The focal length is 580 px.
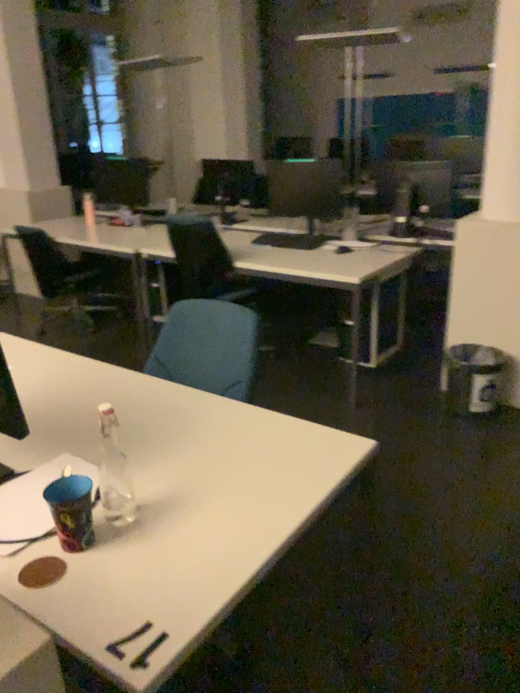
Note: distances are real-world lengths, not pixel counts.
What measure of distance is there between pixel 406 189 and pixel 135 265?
1860mm

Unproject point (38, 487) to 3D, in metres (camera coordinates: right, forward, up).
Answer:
(-0.48, 1.26, -0.32)

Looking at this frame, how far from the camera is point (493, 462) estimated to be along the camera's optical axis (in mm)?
2586

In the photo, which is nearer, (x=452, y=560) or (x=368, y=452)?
(x=368, y=452)

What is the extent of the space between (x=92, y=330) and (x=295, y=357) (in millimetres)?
1668

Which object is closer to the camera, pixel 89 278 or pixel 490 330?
pixel 490 330

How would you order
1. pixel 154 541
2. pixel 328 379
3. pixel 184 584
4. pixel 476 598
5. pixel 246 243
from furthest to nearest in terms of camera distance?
1. pixel 246 243
2. pixel 328 379
3. pixel 476 598
4. pixel 154 541
5. pixel 184 584

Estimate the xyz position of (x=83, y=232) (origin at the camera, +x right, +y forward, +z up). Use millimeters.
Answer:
(-1368, 4531, 830)

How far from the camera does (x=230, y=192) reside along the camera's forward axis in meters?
4.43

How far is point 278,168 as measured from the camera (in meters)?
3.80

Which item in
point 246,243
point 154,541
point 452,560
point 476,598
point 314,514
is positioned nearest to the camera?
point 154,541

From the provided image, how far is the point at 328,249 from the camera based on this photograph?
355cm

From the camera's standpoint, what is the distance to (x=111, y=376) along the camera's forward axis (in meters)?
1.83

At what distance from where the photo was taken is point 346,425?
2.92 m

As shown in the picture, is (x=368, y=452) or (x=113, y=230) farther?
(x=113, y=230)

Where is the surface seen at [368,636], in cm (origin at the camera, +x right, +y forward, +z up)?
(33, 174, -89)

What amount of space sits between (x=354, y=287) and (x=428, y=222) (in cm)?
103

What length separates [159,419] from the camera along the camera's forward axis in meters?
1.55

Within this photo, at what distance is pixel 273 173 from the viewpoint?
150 inches

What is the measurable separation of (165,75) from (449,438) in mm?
3358

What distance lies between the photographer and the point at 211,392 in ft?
5.94

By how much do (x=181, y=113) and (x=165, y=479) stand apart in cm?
378

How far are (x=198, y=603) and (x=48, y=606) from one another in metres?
0.25
